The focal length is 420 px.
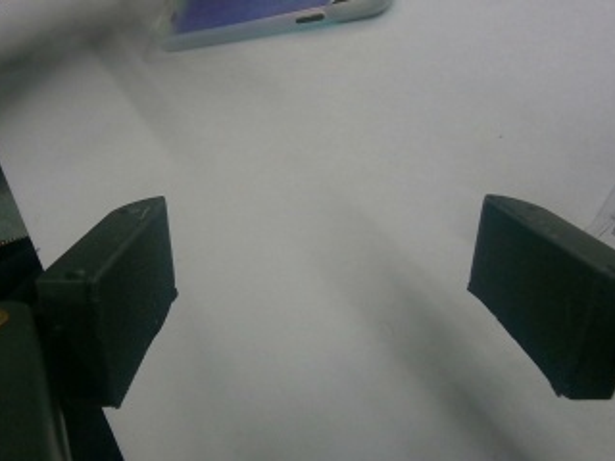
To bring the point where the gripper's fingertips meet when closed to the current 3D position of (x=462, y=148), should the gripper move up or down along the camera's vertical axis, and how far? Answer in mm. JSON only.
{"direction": "up", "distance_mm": 39}

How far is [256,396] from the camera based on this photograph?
0.145 meters

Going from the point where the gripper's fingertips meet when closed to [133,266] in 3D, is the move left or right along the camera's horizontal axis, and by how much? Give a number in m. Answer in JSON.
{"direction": "left", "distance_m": 0.039}

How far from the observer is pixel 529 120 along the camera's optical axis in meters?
0.164

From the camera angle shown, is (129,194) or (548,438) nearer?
(548,438)

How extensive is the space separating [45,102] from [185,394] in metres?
0.227

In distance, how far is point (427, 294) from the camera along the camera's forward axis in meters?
0.145

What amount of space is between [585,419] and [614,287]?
0.072 m

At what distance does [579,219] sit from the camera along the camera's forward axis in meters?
0.142

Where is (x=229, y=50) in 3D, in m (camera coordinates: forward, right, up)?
(0.239, -0.045, 0.104)

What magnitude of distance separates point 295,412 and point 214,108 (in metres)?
0.156

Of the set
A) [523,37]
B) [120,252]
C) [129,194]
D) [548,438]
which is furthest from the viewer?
[129,194]

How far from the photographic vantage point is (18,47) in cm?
31.8

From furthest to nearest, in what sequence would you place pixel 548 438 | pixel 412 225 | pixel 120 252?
pixel 412 225 → pixel 548 438 → pixel 120 252

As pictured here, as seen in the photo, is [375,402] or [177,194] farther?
[177,194]

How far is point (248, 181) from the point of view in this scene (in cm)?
19.1

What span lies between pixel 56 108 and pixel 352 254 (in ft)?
0.736

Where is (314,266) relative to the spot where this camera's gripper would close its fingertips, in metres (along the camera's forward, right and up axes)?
(0.049, -0.002, -0.007)

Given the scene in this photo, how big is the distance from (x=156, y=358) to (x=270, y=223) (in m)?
0.070

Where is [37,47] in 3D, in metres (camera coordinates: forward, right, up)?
(0.309, -0.206, 0.140)

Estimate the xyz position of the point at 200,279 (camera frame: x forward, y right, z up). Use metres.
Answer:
(0.174, -0.045, -0.021)

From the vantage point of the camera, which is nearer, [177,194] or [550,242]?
[550,242]

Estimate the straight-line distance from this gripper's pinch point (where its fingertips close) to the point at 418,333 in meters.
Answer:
0.050

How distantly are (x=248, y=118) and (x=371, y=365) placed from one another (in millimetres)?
133

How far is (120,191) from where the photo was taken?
0.694 feet

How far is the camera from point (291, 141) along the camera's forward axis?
0.194m

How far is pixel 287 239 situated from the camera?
0.171m
